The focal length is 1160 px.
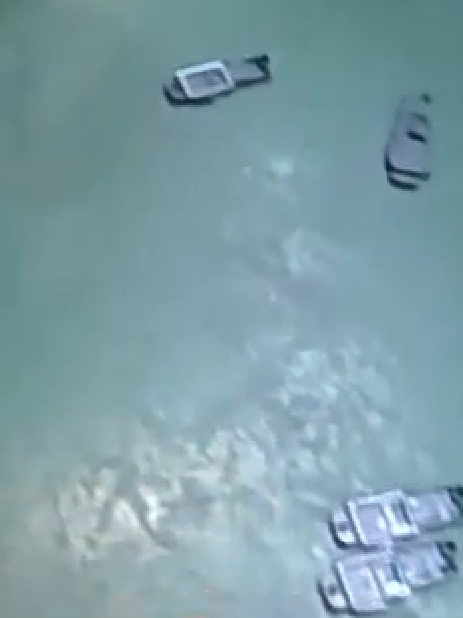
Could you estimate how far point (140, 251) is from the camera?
1.250ft

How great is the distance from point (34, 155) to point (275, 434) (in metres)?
0.130

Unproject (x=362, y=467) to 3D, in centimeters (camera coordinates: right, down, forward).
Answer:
(3.9, 4.7, 34.8)

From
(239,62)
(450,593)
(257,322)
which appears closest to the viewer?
(450,593)

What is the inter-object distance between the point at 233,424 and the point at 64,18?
0.174 m

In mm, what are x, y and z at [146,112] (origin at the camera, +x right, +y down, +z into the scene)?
(-30, -69, 408)

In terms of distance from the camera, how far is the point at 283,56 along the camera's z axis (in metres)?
0.424

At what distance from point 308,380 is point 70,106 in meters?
0.132

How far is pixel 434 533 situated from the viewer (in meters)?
0.338

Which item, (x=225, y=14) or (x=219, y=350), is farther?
(x=225, y=14)

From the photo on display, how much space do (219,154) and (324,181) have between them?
38 millimetres

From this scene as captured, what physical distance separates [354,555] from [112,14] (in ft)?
0.722

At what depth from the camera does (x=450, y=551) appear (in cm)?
33.7

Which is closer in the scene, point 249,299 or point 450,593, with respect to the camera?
point 450,593

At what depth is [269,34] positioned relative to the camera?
1.396 ft

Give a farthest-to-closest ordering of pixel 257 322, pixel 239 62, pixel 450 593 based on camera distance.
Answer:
pixel 239 62, pixel 257 322, pixel 450 593

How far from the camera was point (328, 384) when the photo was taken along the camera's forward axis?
361mm

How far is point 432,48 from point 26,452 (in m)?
0.211

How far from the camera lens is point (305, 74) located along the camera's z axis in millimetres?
423

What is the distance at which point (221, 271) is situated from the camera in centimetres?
37.8

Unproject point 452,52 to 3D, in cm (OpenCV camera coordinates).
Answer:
(8.0, -9.4, 43.3)

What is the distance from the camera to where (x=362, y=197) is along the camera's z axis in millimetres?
398

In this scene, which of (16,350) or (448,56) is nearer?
(16,350)
